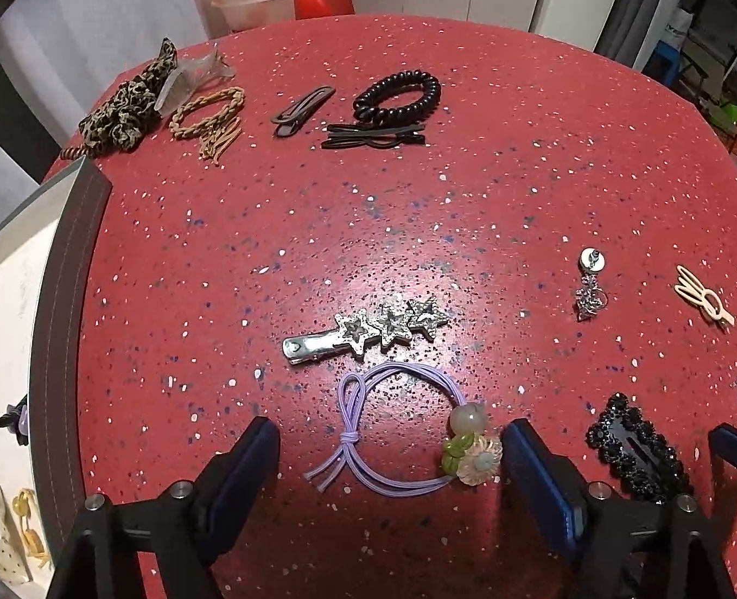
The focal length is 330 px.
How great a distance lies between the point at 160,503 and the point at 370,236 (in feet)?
0.42

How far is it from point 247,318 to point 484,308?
0.10 m

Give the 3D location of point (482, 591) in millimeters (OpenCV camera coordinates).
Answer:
(43, 113, 88)

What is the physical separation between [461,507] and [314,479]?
56mm

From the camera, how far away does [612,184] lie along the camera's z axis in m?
0.16

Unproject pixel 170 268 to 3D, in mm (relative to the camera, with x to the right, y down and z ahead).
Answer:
(-100, -18, 148)

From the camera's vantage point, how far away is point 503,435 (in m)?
0.11

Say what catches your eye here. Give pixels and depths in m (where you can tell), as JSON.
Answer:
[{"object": "red worktop", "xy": [495, 204], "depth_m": 0.151}, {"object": "clear plastic container", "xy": [246, 8]}, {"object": "blue stool", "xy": [663, 63]}, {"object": "purple hair tie", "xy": [398, 438]}]

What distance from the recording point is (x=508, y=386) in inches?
4.68

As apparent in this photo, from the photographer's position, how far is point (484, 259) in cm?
14.0

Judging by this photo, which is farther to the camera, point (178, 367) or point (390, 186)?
point (390, 186)

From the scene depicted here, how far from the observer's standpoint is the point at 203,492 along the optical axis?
0.223 ft

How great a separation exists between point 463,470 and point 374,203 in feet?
0.39

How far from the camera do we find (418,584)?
9.1 cm

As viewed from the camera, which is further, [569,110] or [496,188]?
[569,110]

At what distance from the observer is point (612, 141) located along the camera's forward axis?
0.17m

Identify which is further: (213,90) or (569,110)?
(213,90)

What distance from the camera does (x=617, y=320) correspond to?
0.413 ft
